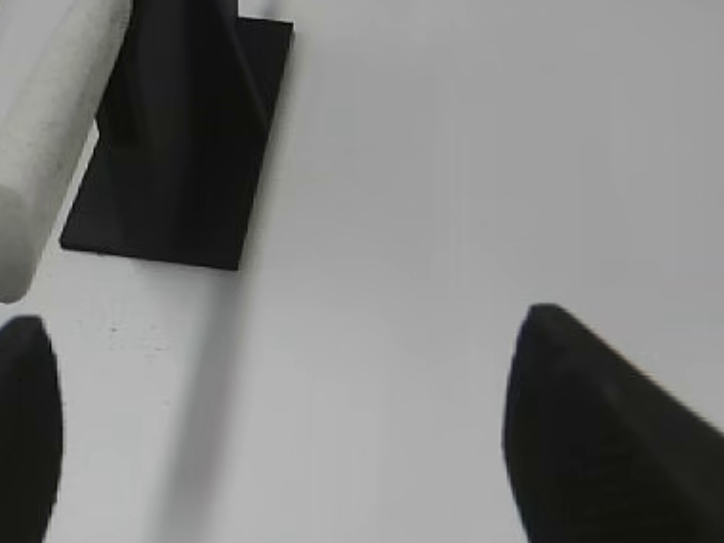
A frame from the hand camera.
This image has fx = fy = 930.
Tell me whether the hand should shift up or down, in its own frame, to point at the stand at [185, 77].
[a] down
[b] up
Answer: a
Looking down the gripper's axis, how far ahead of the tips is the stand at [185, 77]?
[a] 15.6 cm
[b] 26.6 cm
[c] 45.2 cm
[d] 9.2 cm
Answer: b
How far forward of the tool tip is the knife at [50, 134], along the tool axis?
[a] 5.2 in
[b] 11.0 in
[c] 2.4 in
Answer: a
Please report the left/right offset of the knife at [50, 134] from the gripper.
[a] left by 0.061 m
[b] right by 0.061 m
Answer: a
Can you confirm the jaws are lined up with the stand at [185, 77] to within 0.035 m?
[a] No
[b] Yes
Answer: a
